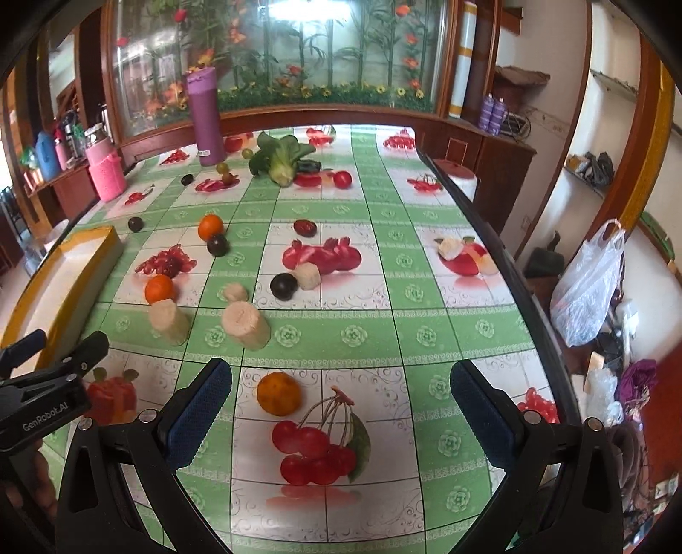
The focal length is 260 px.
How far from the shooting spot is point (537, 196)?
1123mm

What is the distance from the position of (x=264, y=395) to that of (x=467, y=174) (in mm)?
1288

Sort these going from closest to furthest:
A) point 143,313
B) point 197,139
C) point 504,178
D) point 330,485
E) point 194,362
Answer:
point 330,485, point 194,362, point 143,313, point 197,139, point 504,178

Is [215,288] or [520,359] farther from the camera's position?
[215,288]

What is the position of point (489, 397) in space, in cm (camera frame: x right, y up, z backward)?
(5.2, -3.9, -7.3)

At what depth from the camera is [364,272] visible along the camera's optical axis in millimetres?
279

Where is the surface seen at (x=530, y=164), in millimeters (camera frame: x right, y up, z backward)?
(1134, 711, -1117)

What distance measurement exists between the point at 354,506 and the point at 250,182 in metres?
0.470

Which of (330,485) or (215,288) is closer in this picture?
(330,485)

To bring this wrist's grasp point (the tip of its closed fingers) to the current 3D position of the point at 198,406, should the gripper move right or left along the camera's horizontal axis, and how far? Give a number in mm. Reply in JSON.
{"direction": "left", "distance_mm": 50}

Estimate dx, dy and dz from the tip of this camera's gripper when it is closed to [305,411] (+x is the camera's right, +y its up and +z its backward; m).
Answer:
(-0.026, -0.058, -0.048)

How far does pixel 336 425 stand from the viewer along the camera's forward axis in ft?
0.564

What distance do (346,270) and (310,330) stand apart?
0.271 feet

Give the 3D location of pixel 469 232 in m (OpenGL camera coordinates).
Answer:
(0.187, 0.074, -0.339)

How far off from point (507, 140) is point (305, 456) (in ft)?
5.069

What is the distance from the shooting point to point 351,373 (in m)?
0.201

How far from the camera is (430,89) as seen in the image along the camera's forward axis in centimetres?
102.9

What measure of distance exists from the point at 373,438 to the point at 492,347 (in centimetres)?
14.3

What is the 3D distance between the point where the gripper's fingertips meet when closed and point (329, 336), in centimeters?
9.6

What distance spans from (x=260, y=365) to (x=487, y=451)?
0.180 meters

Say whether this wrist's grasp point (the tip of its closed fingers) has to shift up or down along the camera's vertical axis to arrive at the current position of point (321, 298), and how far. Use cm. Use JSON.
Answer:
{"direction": "up", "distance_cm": 2.3}

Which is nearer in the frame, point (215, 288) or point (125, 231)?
point (215, 288)

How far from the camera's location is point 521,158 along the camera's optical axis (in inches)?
43.02

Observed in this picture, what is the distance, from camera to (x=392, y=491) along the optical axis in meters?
0.138

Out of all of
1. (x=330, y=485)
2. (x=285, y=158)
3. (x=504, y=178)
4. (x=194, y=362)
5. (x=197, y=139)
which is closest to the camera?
(x=330, y=485)

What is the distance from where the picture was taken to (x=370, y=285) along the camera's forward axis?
267mm

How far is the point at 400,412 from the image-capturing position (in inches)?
7.06
